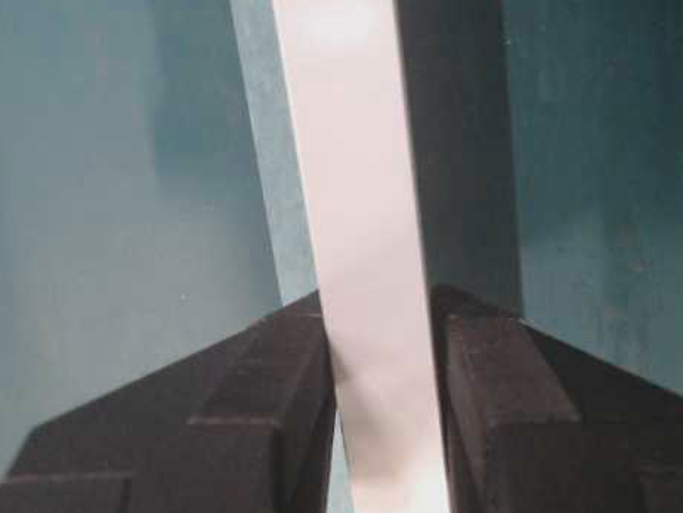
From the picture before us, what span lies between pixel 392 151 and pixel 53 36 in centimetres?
8.1

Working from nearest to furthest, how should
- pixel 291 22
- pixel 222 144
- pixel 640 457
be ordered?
pixel 640 457
pixel 291 22
pixel 222 144

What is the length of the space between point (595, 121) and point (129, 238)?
87 mm

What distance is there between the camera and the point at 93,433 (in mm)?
89

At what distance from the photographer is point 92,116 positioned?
170 mm

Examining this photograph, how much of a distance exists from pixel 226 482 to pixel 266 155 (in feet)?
0.310

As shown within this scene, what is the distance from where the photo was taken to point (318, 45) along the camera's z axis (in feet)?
0.348

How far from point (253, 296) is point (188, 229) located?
1.8 centimetres

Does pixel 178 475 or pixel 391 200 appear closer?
pixel 178 475

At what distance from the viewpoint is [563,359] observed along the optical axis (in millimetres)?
109

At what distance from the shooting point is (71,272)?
183 millimetres

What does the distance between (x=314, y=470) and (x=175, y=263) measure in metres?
0.063

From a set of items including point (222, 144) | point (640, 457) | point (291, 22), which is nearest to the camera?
point (640, 457)

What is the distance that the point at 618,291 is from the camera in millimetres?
177

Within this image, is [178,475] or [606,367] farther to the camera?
[606,367]

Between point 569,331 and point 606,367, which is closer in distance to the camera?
point 606,367

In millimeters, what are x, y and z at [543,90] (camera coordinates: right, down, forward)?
(34, -28, 163)

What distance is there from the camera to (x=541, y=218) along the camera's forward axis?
6.79 inches

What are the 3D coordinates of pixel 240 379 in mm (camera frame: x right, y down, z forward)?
(-11, 13, 106)

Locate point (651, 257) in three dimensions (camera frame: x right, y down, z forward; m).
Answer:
(0.057, 0.000, 0.174)

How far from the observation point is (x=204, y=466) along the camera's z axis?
0.083 meters

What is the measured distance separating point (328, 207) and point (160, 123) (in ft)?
0.218

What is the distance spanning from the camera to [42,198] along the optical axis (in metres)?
0.177
